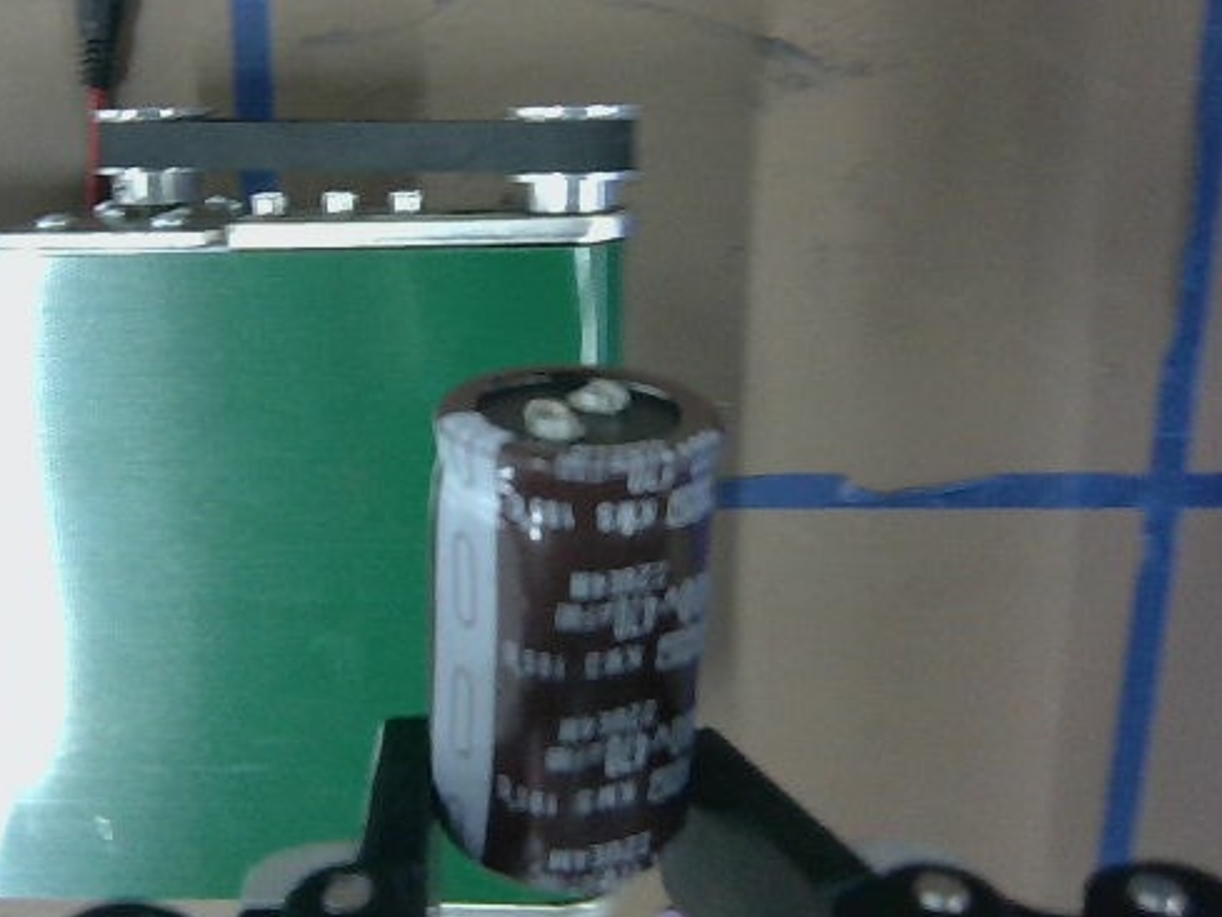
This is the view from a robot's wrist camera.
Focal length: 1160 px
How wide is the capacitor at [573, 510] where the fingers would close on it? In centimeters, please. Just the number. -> 3.0
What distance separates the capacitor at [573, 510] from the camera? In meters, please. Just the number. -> 0.118
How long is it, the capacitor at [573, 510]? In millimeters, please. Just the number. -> 59
